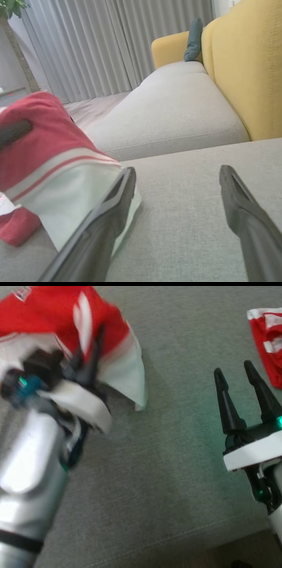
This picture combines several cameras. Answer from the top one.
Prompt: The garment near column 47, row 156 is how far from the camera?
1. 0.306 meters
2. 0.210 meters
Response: 2.

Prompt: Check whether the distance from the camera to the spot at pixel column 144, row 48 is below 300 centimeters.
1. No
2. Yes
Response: 1.

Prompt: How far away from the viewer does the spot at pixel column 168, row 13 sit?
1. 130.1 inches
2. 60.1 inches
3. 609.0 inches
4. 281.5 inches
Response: 1.

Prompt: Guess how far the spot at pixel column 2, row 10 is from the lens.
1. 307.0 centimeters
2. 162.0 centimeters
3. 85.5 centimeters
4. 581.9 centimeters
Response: 1.

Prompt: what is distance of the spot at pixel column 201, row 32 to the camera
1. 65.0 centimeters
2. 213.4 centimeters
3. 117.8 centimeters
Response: 2.

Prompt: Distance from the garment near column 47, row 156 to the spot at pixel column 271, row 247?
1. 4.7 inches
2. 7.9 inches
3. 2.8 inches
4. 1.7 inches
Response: 2.

